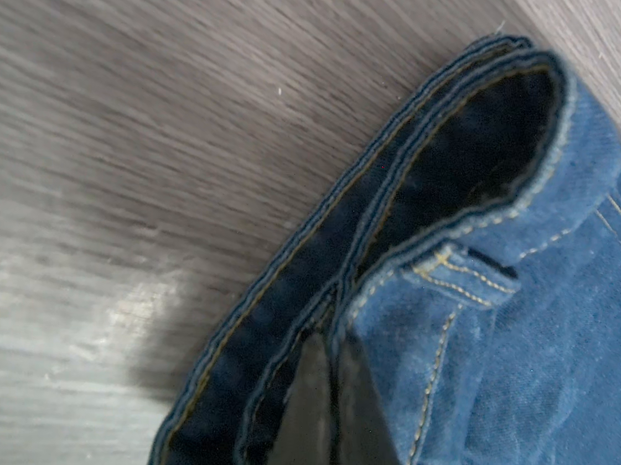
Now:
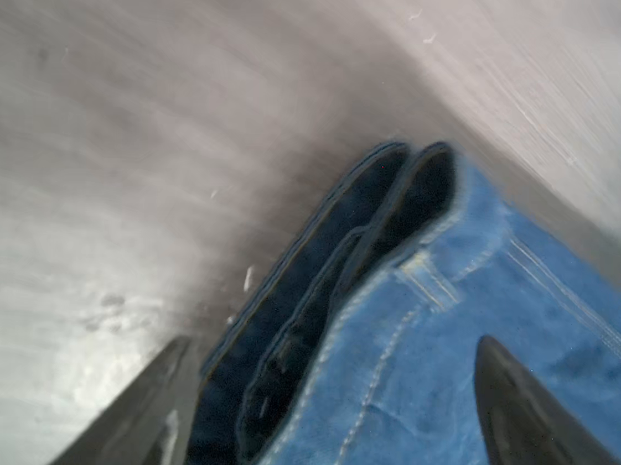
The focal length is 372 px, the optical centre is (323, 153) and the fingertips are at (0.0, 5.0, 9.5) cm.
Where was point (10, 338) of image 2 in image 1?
[7, 273]
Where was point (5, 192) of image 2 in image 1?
out of view
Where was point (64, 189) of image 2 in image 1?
[68, 63]
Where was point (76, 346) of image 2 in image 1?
[97, 287]
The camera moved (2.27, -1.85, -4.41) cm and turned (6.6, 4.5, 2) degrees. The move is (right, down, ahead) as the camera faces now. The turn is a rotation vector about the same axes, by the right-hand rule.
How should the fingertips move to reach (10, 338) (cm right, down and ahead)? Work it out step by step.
Match in image 1: (7, 273)
Lens distortion: small
Without the rotation = (7, 273) rotated by (-6.6, -4.5, -2) degrees = (-59, 347)
Shift in x = -59 - 10 = -69 px
Pixels from centre = -59 - 323 = -382 px
Depth = (focal length * move right - pixels from centre * move ahead) / shift = (372 * 2.27 - (-382) * (-4.41)) / (-69) = (844.44 - 1684.62) / (-69) = -840.18 / (-69) = 12.2 cm
Right of the camera ~ -10.3 cm
Down from the camera ~ 5.6 cm
From the fingertips = (right, down, depth) - fingertips = (-10.3, 5.6, 12.2) - (0.0, 5.0, 9.5) = (-10.3, 0.6, 2.7) cm
Is that point where the fingertips would close? no
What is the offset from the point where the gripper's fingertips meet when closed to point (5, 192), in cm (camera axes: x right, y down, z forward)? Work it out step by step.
Match in image 1: out of view, so can't triangulate
Estimated depth ~ 11.6 cm
Right of the camera = (x - centre x) * depth / focal length = (5 - 323) * 11.6 / 372 = -9.9 cm
Down from the camera = (y - centre y) * depth / focal length = (192 - 153) * 11.6 / 372 = 1.2 cm
From the fingertips = (right, down, depth) - fingertips = (-9.9, 1.2, 11.6) - (0.0, 5.0, 9.5) = (-9.9, -3.8, 2.1) cm
Is that point where the fingertips would close? no
